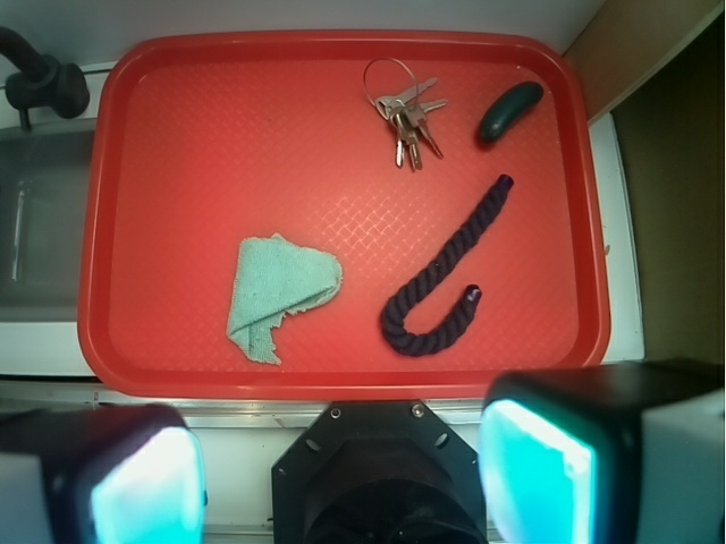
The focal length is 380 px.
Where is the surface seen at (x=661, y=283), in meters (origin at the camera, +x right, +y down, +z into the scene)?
(0.260, 0.005, 0.287)

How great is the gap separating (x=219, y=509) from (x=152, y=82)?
0.36m

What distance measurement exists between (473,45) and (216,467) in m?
0.41

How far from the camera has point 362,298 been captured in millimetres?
300

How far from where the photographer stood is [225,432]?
289 mm

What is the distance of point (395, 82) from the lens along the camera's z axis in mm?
322

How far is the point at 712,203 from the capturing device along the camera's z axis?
0.786 ft

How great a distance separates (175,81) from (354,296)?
246 millimetres

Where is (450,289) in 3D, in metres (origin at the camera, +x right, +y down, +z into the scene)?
(0.085, 0.010, 0.301)

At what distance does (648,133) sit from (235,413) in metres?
0.41

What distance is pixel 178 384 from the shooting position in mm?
280

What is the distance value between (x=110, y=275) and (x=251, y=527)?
9.06 inches

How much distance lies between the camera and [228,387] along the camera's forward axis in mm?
279

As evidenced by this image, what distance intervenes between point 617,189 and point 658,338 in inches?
5.25

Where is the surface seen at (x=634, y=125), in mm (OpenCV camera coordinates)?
(254, -134, 305)

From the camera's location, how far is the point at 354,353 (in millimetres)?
295

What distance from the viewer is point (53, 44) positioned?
11.95 inches

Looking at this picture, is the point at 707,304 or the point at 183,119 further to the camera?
the point at 183,119

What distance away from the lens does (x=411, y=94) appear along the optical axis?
320 millimetres

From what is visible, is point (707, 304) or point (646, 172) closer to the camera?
point (707, 304)

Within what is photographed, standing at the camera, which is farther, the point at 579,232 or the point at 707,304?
the point at 579,232
